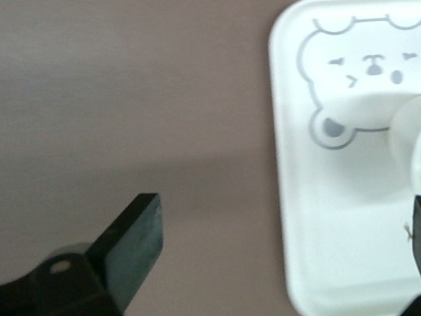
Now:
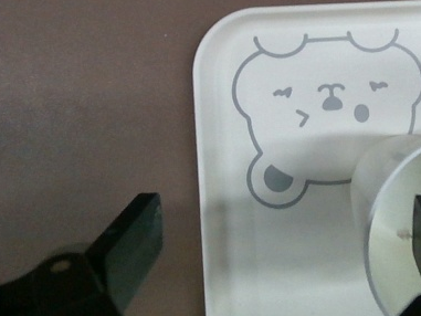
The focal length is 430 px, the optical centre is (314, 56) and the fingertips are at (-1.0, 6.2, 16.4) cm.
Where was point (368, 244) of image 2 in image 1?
[406, 176]
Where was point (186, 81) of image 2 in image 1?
[262, 53]
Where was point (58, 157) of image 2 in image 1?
[164, 111]
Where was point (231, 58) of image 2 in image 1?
[296, 35]
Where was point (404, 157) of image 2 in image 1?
out of view
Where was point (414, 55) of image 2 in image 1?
out of view
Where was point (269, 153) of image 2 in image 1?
[326, 108]
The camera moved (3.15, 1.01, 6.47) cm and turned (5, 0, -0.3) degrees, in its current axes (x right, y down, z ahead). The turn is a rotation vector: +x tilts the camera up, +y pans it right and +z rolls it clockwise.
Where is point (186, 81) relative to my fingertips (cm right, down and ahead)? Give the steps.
In image 1: (262, 53)
Lens distortion: small
Without the rotation = (262, 53) rotated by (-5, 0, 0.3) degrees = (262, 90)
Parallax in x = 262 − 186 = 76 px
Pixels from centre = 262 − 314 = -52 px
Depth = (focal length × move right − pixels from centre × move ahead) ÷ parallax = (430 × 3.15 − (-52) × 6.47) ÷ 76 = (1354.5 − (-336.44)) ÷ 76 = 1690.94 ÷ 76 = 22.2 cm
Right of the camera = (x − centre x) × depth ÷ focal length = (186 − 314) × 22.2 ÷ 430 = -6.6 cm
Down from the camera = (y − centre y) × depth ÷ focal length = (81 − 56) × 22.2 ÷ 430 = 1.3 cm
From the fingertips = (right, down, depth) − fingertips = (-6.6, 1.3, 22.2) − (-1.0, 6.2, 16.4) = (-5.6, -4.9, 5.8) cm
Between the fingers? no
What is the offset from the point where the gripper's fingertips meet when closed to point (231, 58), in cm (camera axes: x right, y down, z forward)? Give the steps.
In image 1: (296, 35)
Lens distortion: small
Without the rotation = (296, 35) rotated by (-5, 0, 0.3) degrees = (296, 72)
Parallax in x = 296 − 231 = 65 px
Pixels from centre = 296 − 314 = -18 px
Depth = (focal length × move right − pixels from centre × move ahead) ÷ parallax = (430 × 3.15 − (-18) × 6.47) ÷ 65 = (1354.5 − (-116.46)) ÷ 65 = 1470.96 ÷ 65 = 22.6 cm
Right of the camera = (x − centre x) × depth ÷ focal length = (231 − 314) × 22.6 ÷ 430 = -4.4 cm
Down from the camera = (y − centre y) × depth ÷ focal length = (58 − 56) × 22.6 ÷ 430 = 0.1 cm
From the fingertips = (right, down, depth) − fingertips = (-4.4, 0.1, 22.6) − (-1.0, 6.2, 16.4) = (-3.4, -6.1, 6.2) cm
Between the fingers? no
